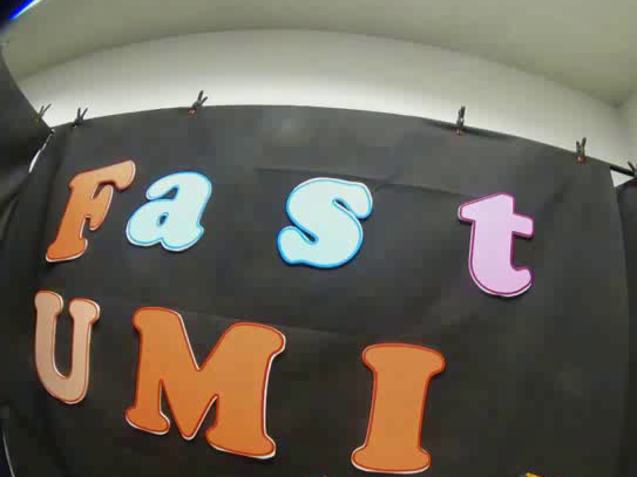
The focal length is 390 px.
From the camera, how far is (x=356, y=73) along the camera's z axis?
1764mm

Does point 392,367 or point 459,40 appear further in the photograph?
point 459,40

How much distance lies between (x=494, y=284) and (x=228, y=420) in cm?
66.8

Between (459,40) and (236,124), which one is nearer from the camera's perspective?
(236,124)

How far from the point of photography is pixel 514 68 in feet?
6.70

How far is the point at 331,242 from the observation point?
820mm

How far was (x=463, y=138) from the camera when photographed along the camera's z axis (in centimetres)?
95.4

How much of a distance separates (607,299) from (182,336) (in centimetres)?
100.9

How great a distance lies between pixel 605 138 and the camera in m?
1.78

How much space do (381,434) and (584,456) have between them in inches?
19.16

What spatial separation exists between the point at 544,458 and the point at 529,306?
40.5cm

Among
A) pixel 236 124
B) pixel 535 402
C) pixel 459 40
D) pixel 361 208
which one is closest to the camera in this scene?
pixel 535 402

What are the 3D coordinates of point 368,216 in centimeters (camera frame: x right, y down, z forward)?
(11.2, -5.8, 84.7)

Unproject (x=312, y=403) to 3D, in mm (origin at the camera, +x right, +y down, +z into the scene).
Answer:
(-26, 365, 676)

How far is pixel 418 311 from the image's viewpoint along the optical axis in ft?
2.44

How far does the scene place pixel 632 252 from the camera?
754mm

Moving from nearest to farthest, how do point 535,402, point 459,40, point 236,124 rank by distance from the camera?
1. point 535,402
2. point 236,124
3. point 459,40

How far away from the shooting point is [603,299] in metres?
0.70

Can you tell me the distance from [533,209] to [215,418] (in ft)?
3.08

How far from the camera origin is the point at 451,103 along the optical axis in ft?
5.80

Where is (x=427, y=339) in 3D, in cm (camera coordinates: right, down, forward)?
(22.1, 23.4, 71.5)

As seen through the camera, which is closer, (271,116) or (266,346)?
(266,346)

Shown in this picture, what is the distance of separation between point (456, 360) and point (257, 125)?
87.0 centimetres
